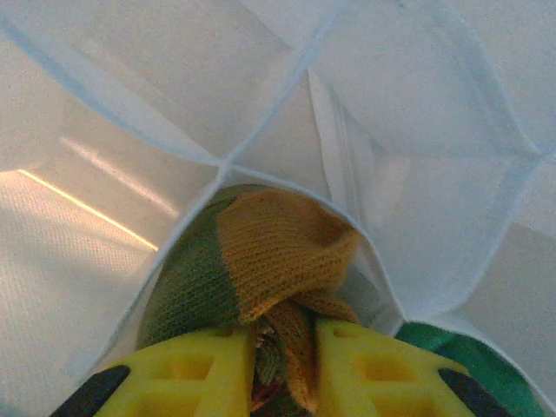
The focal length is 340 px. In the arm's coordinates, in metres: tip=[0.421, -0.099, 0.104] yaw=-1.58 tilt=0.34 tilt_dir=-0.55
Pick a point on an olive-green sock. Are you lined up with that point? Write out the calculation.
Olive-green sock: pixel (261, 260)
Where the gripper would land: (282, 332)
Error right in the image ≈ -0.006 m
Error up in the image ≈ 0.022 m
Image right, in the arm's axes = (cos(yaw), sin(yaw)) = (cos(-1.58), sin(-1.58)) = (-0.009, -1.000)
Image up, in the arm's axes = (-sin(yaw), cos(yaw)) = (1.000, -0.009)
Move = error right × image right + error up × image up = -0.006 × (-0.009, -1.000) + 0.022 × (1.000, -0.009) = (0.022, 0.006) m
Target = tip + move = (0.421, -0.099) + (0.022, 0.006) = (0.443, -0.093) m
Distance to move = √(0.022² + 0.006²) = 0.023 m
Lined up (within 0.02 m)? 0.023 ≥ 0.02, so no
